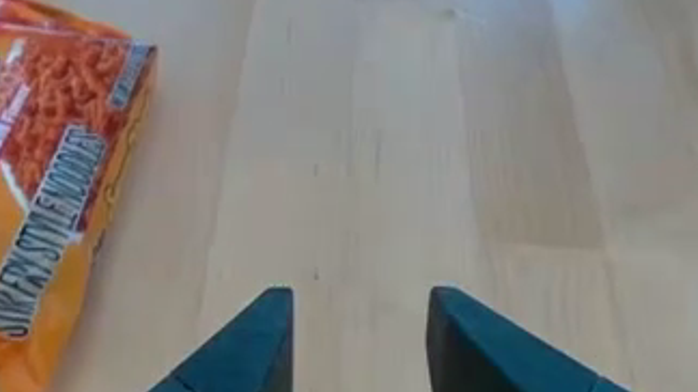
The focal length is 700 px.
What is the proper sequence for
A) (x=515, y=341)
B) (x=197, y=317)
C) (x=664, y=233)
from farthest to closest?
(x=664, y=233)
(x=197, y=317)
(x=515, y=341)

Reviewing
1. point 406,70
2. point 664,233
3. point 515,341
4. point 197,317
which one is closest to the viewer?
point 515,341

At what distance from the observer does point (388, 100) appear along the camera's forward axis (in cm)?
29.7

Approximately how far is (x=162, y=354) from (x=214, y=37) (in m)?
0.150

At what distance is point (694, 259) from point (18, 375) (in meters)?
0.235

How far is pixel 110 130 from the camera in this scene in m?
0.233

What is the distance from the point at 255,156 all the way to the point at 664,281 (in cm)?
15.7

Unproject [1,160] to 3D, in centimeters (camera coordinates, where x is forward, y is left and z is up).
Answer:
(20.4, 10.6, 1.1)

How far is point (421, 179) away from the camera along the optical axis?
0.274 m

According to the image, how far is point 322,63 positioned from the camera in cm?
30.6

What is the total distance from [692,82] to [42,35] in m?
0.276

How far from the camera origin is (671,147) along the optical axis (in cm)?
29.9

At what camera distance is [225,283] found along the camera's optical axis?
0.778 ft

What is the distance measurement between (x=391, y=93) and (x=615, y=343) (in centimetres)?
13.1

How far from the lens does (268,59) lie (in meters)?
0.304

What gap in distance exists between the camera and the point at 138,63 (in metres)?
0.253

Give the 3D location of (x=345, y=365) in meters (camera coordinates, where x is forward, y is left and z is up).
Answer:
(0.226, 0.001, -0.055)

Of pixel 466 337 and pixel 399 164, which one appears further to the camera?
pixel 399 164

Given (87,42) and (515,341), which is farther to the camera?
(87,42)

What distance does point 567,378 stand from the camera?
3.01 inches

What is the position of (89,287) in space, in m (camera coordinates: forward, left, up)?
(0.230, 0.088, -0.031)

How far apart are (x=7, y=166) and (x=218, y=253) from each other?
0.249 ft

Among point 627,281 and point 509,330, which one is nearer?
point 509,330
